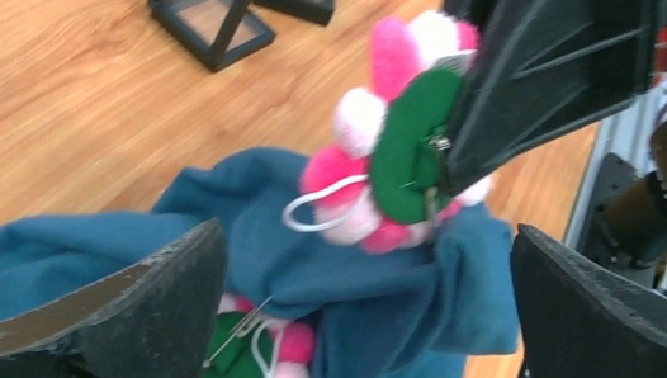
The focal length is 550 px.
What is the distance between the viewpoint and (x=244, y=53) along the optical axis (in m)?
0.426

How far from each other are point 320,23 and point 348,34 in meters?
0.028

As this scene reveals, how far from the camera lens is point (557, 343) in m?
0.112

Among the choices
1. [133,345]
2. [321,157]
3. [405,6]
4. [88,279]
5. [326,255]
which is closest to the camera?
[133,345]

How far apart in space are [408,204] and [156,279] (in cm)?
6.7

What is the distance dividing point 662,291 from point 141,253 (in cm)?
42.0

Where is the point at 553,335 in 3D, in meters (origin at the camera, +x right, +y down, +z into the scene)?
(0.047, 0.031, 0.114)

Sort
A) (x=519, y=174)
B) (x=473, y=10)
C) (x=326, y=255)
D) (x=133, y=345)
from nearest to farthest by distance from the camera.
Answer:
1. (x=133, y=345)
2. (x=473, y=10)
3. (x=326, y=255)
4. (x=519, y=174)

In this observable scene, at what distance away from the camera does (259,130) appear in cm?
39.8

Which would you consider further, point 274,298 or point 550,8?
point 274,298

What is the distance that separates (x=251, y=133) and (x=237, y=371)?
215 mm

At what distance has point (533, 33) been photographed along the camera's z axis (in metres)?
0.143

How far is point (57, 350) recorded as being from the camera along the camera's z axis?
73mm

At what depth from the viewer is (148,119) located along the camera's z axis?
1.214 feet

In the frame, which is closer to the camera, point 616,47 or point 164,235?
point 616,47

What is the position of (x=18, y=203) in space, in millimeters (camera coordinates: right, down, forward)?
(-172, 8, 312)

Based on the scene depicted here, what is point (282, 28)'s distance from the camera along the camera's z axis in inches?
18.32

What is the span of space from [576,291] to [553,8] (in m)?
0.083

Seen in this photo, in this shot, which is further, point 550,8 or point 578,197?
point 578,197

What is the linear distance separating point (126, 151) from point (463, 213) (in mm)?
250

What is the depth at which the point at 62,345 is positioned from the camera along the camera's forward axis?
7.5cm

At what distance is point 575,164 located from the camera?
0.513 meters

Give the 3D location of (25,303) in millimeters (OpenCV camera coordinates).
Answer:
(-125, 47, 234)
